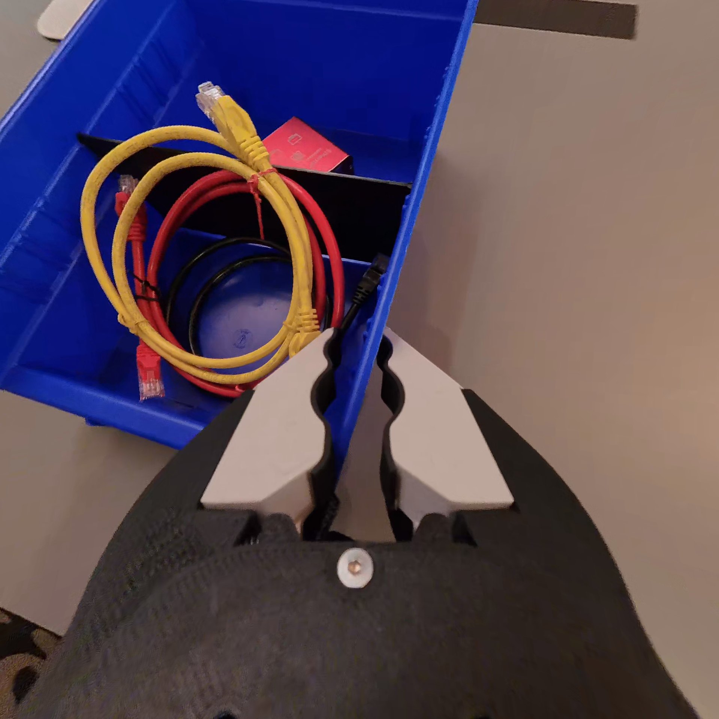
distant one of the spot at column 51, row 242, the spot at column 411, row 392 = the spot at column 51, row 242
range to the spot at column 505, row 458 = 73 millimetres
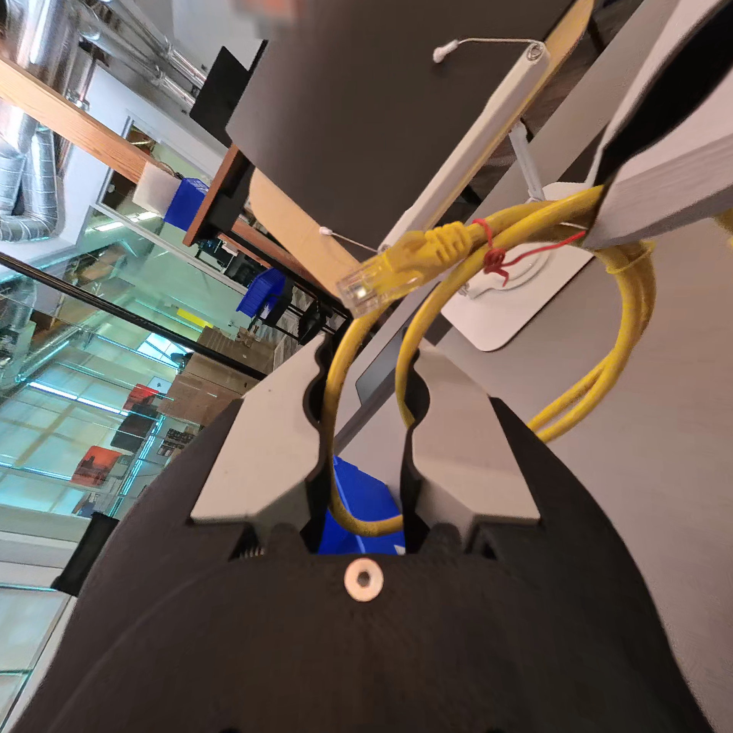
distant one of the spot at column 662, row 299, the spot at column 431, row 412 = the spot at column 662, row 299
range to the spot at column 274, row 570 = 50 millimetres
